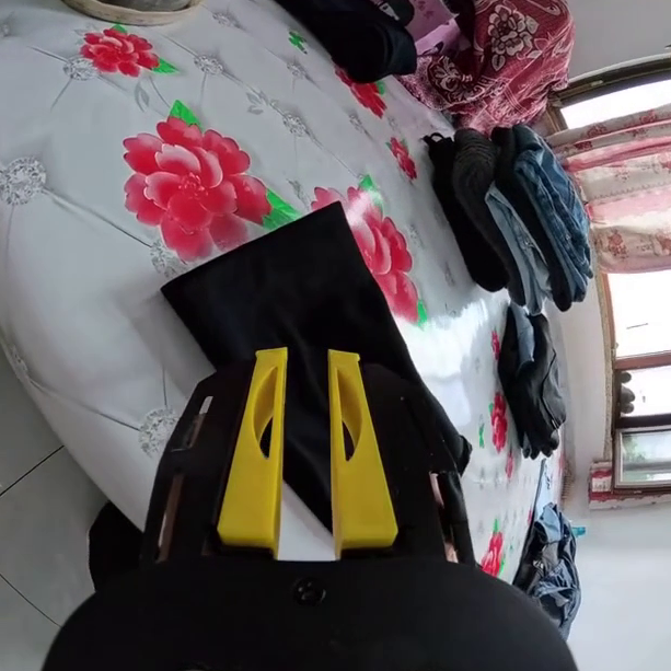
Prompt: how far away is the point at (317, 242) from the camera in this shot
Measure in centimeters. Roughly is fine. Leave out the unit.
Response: 28

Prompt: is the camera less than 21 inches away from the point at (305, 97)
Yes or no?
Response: yes

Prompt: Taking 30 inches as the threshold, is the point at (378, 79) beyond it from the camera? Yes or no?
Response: no

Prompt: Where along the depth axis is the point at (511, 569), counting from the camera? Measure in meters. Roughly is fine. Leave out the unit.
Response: 0.85

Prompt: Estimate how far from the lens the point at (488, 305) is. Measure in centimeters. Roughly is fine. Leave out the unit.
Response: 81

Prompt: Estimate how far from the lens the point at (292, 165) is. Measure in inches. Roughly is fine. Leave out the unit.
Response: 13

